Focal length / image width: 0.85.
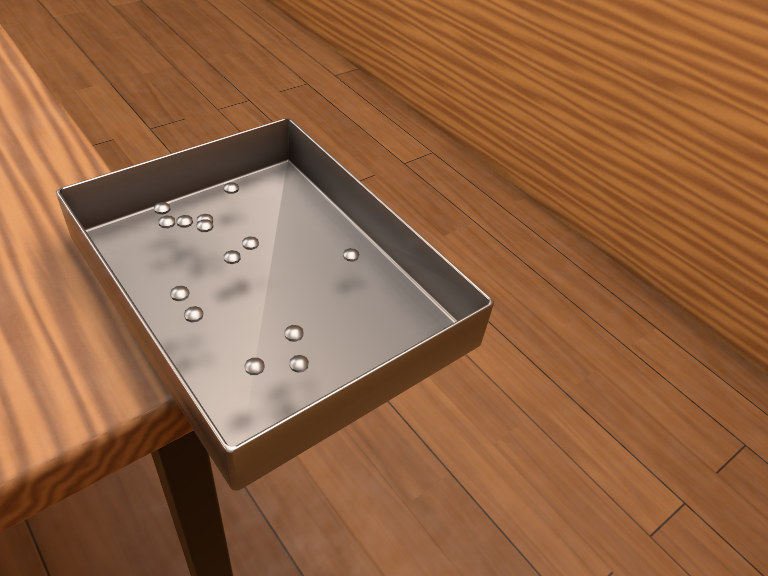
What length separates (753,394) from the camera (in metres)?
1.577

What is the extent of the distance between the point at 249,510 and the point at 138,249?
0.771 meters

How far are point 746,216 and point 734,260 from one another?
0.119 meters

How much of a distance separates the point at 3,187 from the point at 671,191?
146.5cm

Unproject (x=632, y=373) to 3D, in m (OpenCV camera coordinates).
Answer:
(0.603, 0.207, 1.588)

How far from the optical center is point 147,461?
51.82 inches

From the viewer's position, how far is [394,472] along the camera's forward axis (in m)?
1.349

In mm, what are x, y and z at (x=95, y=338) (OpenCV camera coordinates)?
(-255, 45, 578)

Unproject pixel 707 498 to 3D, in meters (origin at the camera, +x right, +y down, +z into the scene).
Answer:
(0.678, 0.441, 1.373)

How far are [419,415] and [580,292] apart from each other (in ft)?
2.013

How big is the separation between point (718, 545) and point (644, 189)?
86.1 cm

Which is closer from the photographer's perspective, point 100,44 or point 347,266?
point 347,266

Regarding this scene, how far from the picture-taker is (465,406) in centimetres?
147.7

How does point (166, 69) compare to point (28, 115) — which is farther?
point (166, 69)

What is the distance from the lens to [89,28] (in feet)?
8.291

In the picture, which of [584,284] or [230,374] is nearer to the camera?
[230,374]

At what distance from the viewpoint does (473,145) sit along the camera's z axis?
215.0 cm

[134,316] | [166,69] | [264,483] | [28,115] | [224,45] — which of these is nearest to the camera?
[134,316]

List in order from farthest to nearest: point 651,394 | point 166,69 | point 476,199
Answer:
point 166,69 > point 476,199 > point 651,394

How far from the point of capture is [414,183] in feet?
6.672

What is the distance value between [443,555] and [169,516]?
20.67 inches

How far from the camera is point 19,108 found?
80.9cm

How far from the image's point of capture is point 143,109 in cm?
217.9
